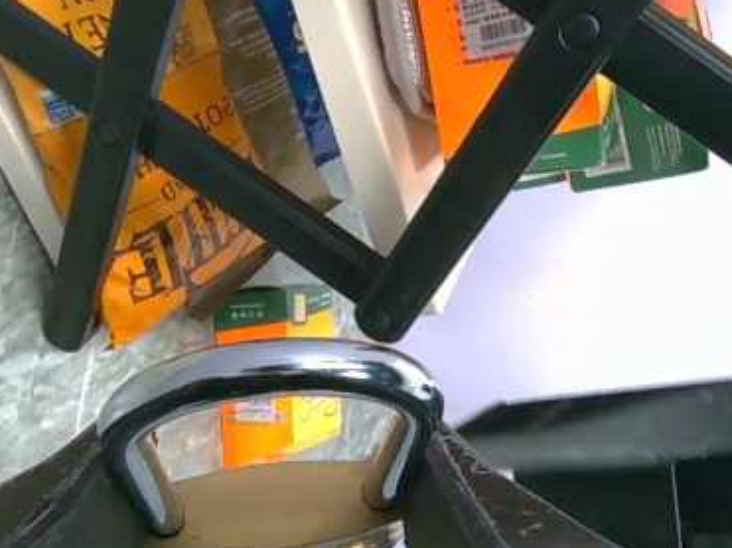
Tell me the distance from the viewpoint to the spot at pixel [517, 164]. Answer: 28.3 centimeters, roughly.
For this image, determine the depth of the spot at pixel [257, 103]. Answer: Estimated at 55.6 centimeters.
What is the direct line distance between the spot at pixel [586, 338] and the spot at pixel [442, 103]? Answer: ~55.4 centimeters
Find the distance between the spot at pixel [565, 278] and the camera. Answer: Around 83.4 centimeters.
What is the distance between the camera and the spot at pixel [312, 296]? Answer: About 58.3 centimeters from the camera.
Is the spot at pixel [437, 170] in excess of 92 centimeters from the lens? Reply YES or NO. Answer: NO.
